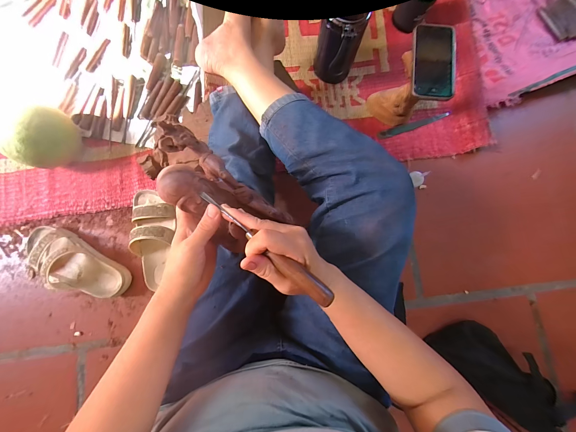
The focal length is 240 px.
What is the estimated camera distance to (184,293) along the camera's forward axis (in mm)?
275

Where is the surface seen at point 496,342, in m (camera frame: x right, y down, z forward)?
(0.435, 0.264, 0.510)

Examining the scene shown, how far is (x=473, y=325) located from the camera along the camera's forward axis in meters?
0.515

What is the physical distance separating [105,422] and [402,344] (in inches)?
12.32

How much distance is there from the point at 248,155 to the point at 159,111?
32.0 cm

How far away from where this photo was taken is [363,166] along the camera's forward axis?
321 mm

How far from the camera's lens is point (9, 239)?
553mm

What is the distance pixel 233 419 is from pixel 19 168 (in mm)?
730

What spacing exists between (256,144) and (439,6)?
67.3 cm

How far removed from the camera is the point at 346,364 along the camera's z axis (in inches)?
13.47

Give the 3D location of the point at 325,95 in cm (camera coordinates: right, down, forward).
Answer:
(9.8, -31.2, 63.3)

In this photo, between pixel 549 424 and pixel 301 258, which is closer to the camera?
pixel 301 258

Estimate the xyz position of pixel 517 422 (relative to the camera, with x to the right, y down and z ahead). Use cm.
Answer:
(44.8, 40.3, 47.7)

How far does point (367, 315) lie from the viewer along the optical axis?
0.961 ft

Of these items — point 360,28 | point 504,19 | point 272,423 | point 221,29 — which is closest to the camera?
point 272,423

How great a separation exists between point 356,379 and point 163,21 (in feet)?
2.882

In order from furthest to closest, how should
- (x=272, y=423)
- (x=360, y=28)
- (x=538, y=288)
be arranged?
(x=538, y=288)
(x=360, y=28)
(x=272, y=423)

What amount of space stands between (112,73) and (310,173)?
1.944 ft

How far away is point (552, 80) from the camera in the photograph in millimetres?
586

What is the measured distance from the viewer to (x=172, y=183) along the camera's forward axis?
0.264m

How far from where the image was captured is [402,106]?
56.2cm

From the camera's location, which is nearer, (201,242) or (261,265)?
(261,265)

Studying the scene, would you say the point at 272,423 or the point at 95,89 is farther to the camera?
the point at 95,89
